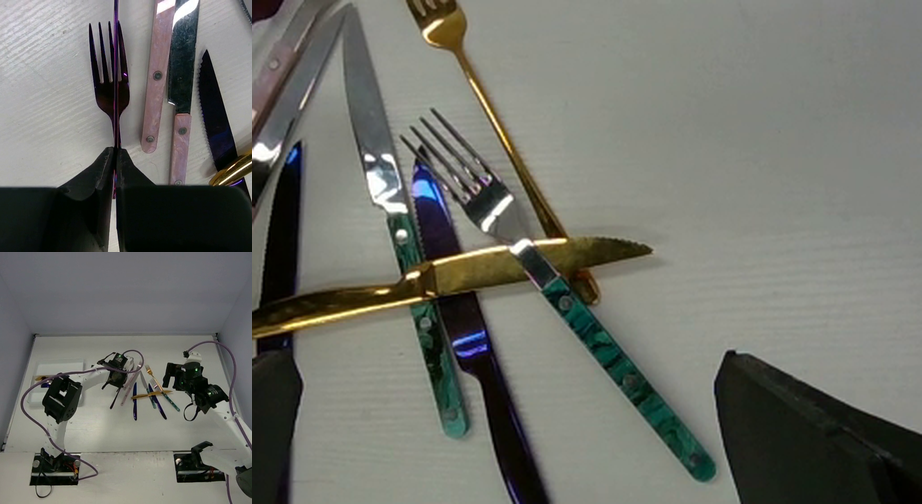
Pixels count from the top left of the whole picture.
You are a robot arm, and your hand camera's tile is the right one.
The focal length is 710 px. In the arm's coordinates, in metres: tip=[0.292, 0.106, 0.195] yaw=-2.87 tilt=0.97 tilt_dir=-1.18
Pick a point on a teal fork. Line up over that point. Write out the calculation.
Teal fork: at (553, 282)
Where the gripper would land: (581, 356)
Gap right in the picture ≈ -0.012 m
Gap up in the picture ≈ 0.035 m
Picture right, in the arm's axes = (cos(yaw), sin(yaw)) = (cos(-2.87), sin(-2.87)) = (-0.963, -0.268)
Picture up, in the arm's axes = (-sin(yaw), cos(yaw)) = (0.268, -0.963)
Move = gap right × picture right + gap up × picture up = -0.012 × (-0.963, -0.268) + 0.035 × (0.268, -0.963) = (0.021, -0.030) m
New position = tip + move = (0.292, 0.106) + (0.021, -0.030) = (0.313, 0.076) m
Length of the move = √(0.021² + (-0.030)²) = 0.037 m
Lined up already (within 0.02 m)? 0.037 ≥ 0.02, so no
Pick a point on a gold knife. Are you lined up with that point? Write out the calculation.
Gold knife: at (437, 282)
Where the gripper would land: (581, 356)
Gap right in the picture ≈ -0.070 m
Gap up in the picture ≈ 0.036 m
Picture right, in the arm's axes = (cos(yaw), sin(yaw)) = (cos(-2.87), sin(-2.87)) = (-0.963, -0.268)
Picture up, in the arm's axes = (-sin(yaw), cos(yaw)) = (0.268, -0.963)
Move = gap right × picture right + gap up × picture up = -0.070 × (-0.963, -0.268) + 0.036 × (0.268, -0.963) = (0.077, -0.016) m
New position = tip + move = (0.292, 0.106) + (0.077, -0.016) = (0.369, 0.090) m
Length of the move = √(0.077² + (-0.016)²) = 0.079 m
Lined up (within 0.02 m)? 0.079 ≥ 0.02, so no
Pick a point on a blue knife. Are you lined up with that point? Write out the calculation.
Blue knife: at (491, 416)
Where the gripper would land: (581, 356)
Gap right in the picture ≈ -0.044 m
Gap up in the picture ≈ -0.029 m
Picture right, in the arm's axes = (cos(yaw), sin(yaw)) = (cos(-2.87), sin(-2.87)) = (-0.963, -0.268)
Picture up, in the arm's axes = (-sin(yaw), cos(yaw)) = (0.268, -0.963)
Move = gap right × picture right + gap up × picture up = -0.044 × (-0.963, -0.268) + (-0.029) × (0.268, -0.963) = (0.035, 0.040) m
New position = tip + move = (0.292, 0.106) + (0.035, 0.040) = (0.327, 0.146) m
Length of the move = √(0.035² + 0.040²) = 0.053 m
Lined up (within 0.02 m)? 0.053 ≥ 0.02, so no
